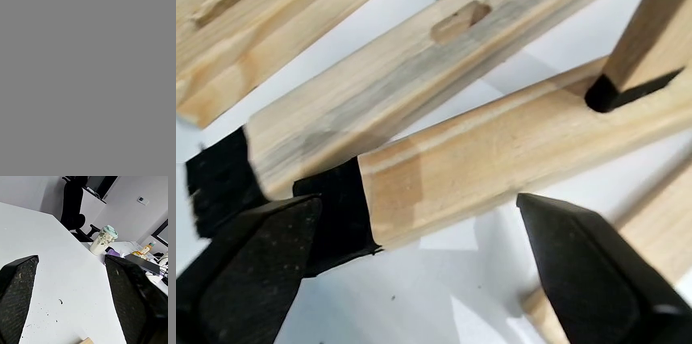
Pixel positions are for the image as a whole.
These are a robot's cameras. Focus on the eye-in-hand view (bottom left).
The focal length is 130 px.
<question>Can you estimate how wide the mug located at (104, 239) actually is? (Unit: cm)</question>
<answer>7.1</answer>
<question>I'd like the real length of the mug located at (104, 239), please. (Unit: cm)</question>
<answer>15.9</answer>
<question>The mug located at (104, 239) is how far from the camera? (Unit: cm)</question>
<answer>61.5</answer>
